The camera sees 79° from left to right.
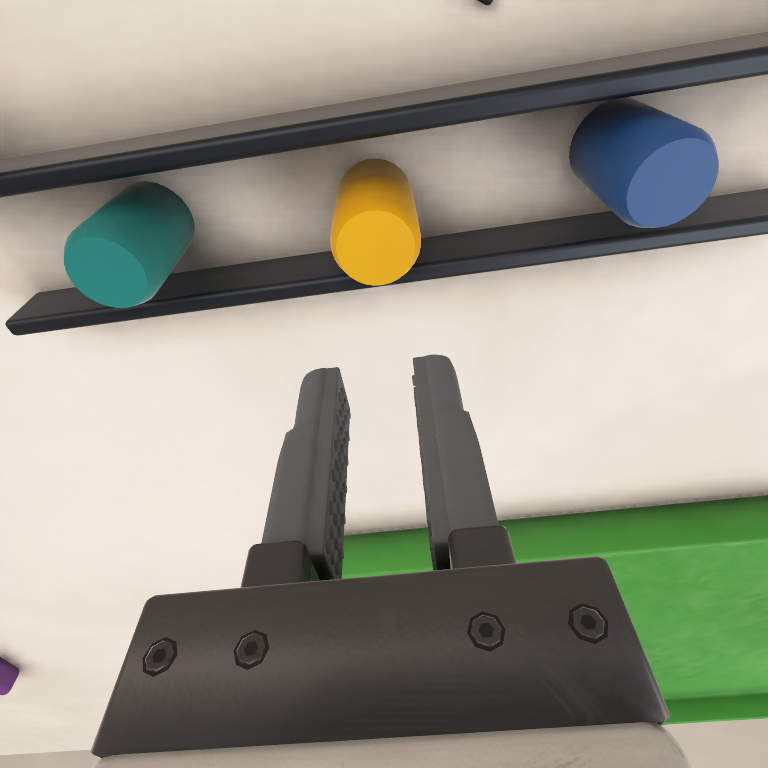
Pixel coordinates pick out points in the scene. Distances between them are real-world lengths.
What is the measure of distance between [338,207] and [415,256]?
0.133 ft

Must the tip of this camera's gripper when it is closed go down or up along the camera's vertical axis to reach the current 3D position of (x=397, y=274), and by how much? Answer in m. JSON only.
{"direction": "up", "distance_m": 0.049}

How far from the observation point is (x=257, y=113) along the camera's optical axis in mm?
218

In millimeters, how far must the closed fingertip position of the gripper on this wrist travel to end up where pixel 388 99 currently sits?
145

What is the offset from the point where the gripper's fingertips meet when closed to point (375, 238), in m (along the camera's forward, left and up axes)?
(0.064, 0.002, 0.061)

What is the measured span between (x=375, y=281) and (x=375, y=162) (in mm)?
65

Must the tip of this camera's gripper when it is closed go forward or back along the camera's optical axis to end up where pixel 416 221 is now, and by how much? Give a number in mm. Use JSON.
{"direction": "forward", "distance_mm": 67}

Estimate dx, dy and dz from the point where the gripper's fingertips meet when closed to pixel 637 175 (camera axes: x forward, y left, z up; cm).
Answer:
(5.0, -10.0, 8.1)

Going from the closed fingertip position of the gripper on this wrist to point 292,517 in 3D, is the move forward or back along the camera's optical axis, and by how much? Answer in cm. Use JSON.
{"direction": "back", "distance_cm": 4.1}

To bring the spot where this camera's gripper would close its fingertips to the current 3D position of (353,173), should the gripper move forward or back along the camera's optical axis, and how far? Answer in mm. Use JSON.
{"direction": "forward", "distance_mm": 92}

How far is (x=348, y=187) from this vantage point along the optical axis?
211 millimetres

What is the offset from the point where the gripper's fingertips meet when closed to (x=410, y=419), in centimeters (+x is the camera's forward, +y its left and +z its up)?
(22.3, -2.1, -2.7)

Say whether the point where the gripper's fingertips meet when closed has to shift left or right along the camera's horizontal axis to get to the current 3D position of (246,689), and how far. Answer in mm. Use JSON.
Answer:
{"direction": "left", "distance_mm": 16}

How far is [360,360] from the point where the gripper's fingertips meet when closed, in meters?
0.186

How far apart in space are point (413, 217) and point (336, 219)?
3.3 centimetres

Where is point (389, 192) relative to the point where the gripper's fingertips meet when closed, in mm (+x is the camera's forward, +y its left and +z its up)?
(66, -3, 81)

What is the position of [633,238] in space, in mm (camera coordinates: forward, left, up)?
(226, -122, 71)

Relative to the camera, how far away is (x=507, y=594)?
0.208ft

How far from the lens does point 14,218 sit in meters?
0.248

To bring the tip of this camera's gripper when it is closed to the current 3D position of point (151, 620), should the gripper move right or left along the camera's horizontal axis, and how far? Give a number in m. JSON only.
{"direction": "left", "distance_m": 0.033}
